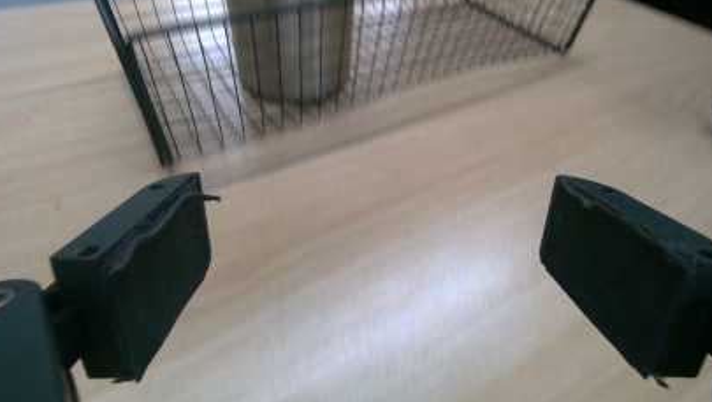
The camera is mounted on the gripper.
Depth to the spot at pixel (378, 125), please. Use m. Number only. 0.261
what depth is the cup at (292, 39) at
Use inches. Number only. 9.5
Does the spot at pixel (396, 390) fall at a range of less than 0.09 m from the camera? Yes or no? No
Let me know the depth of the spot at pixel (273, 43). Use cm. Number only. 24.4
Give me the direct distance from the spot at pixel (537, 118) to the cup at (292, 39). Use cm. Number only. 18.1
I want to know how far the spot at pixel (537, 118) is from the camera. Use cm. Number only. 27.7
